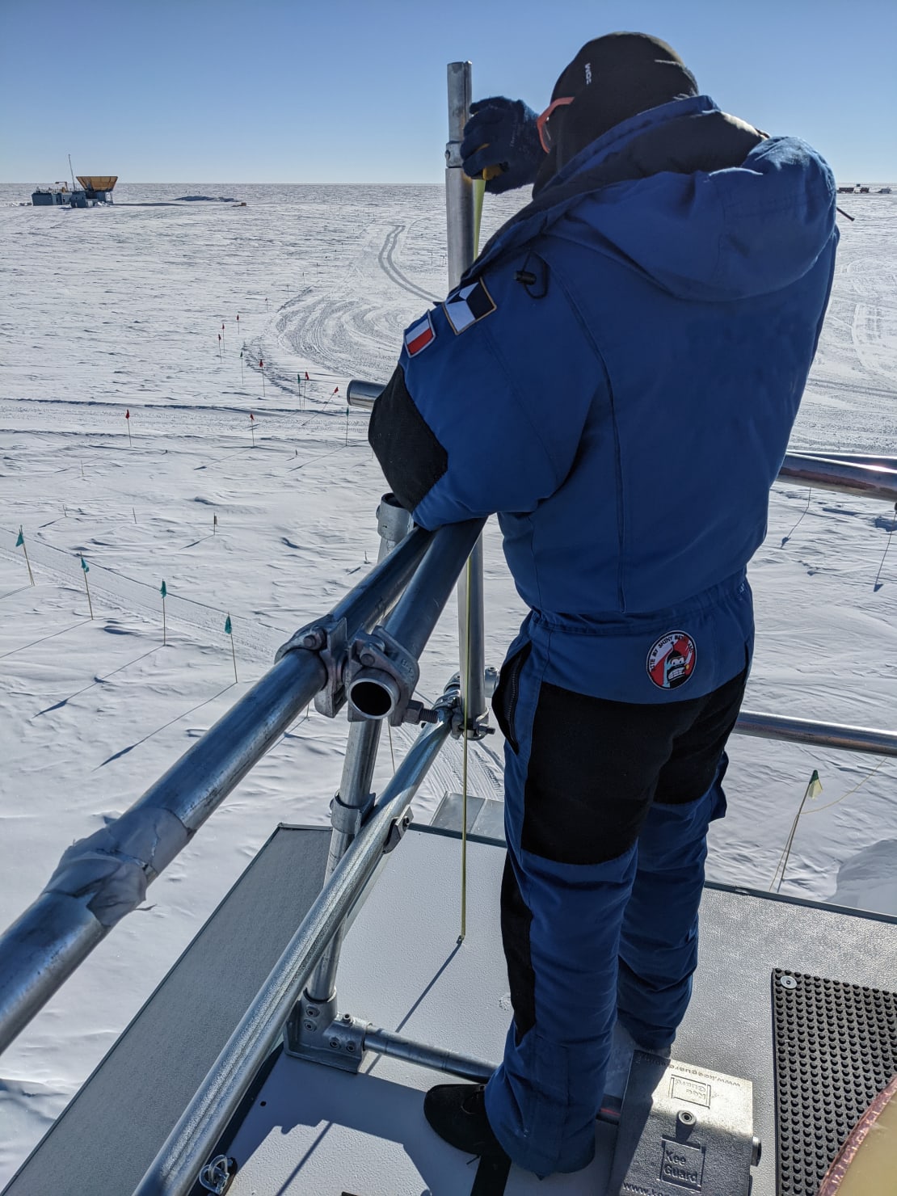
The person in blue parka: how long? 1.68 m
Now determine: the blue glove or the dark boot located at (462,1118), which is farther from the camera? the dark boot
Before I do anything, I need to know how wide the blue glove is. 0.13 m
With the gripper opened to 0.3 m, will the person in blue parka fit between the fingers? nope
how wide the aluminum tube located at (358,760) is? 0.05 m
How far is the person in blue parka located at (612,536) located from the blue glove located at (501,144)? 0.72 m
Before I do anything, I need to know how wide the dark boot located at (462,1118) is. 0.11 m
